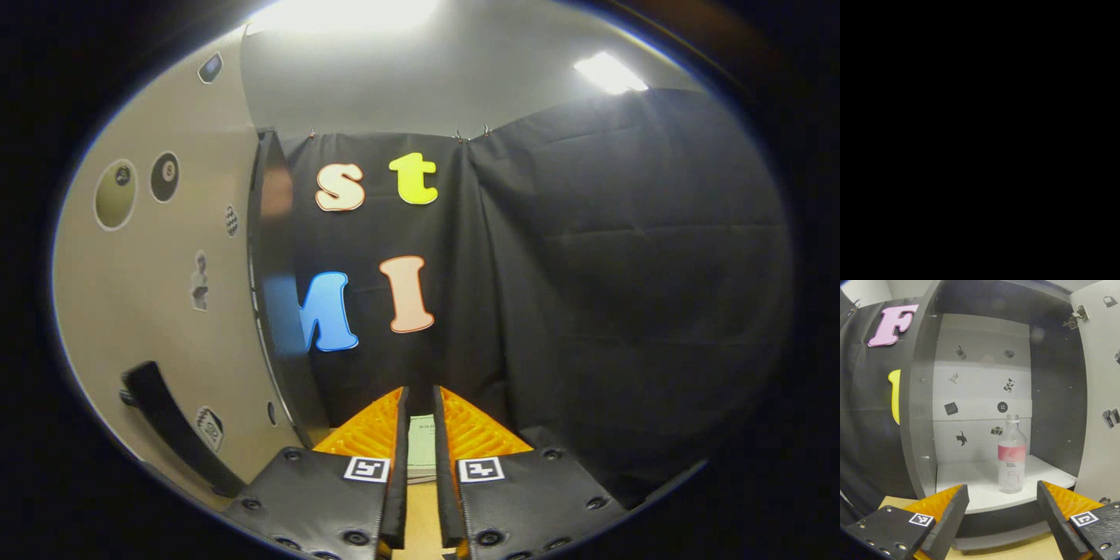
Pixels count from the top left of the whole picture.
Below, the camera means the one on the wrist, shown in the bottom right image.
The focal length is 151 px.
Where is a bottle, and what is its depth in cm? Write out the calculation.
Location: (1011, 456)
Endpoints: (997, 454), (1025, 454)
Span in pixels = 1025 - 997 = 28 px
True span ≈ 6.2 cm
Depth = focal length × true span / span in pixels = 151 × 6.2 / 28 = 33.4 cm
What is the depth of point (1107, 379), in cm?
26.3
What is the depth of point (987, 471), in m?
0.441
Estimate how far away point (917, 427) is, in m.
0.220
